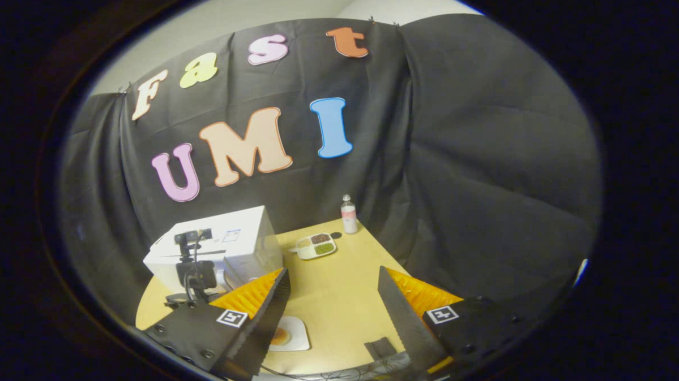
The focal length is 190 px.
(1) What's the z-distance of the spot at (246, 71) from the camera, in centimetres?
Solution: Approximately 55.1 centimetres.
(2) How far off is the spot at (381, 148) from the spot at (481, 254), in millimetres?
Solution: Approximately 729 millimetres.
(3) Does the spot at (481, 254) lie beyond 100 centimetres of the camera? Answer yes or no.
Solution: No.
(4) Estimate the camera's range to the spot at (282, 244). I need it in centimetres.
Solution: Approximately 74.8 centimetres.
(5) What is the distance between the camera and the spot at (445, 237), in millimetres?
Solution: Approximately 742 millimetres.
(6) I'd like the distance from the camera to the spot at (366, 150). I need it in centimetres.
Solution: Approximately 80.9 centimetres.
